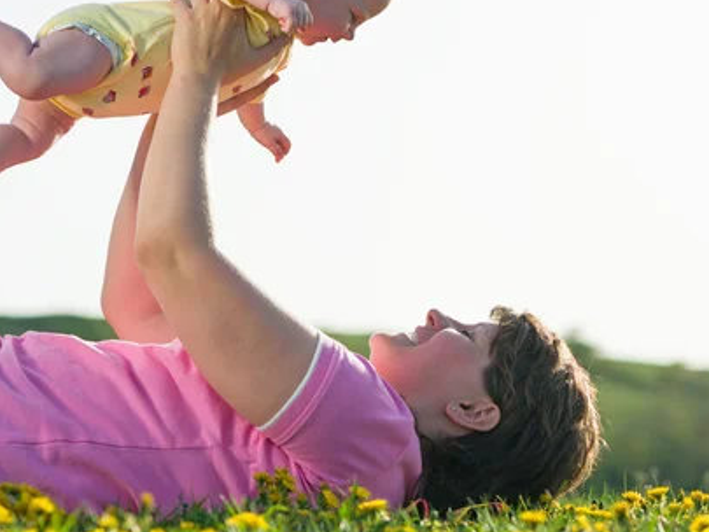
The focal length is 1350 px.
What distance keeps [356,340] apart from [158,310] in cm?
939

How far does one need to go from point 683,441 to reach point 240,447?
1135 centimetres

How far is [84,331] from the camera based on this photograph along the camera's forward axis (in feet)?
42.8

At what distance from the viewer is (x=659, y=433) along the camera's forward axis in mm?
14182

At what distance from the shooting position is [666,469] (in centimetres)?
1392

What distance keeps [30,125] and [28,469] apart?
1.44m

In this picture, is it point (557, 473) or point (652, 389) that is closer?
point (557, 473)

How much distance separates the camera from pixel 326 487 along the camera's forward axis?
11.9 ft

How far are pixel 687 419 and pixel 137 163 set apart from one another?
436 inches

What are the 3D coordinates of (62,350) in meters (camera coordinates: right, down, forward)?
(-0.83, 0.24, 3.80)

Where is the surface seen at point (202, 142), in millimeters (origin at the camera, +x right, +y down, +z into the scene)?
(-395, -320, 3486)

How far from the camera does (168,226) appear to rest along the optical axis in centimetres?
337

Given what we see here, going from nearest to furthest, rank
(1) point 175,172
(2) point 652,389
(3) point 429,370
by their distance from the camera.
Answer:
(1) point 175,172
(3) point 429,370
(2) point 652,389

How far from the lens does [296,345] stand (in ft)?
11.4

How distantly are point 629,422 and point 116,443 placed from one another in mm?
11143

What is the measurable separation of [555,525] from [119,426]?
3.89 feet

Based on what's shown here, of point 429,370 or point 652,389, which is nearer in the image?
point 429,370

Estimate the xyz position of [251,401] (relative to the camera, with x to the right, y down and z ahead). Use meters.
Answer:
(-0.27, 0.35, 3.50)

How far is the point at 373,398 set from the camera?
3.68 metres

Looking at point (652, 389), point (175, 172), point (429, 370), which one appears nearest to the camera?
point (175, 172)

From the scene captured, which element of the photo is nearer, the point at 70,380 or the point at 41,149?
the point at 70,380

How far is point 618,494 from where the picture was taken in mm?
4830

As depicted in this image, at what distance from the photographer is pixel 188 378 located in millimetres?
3720
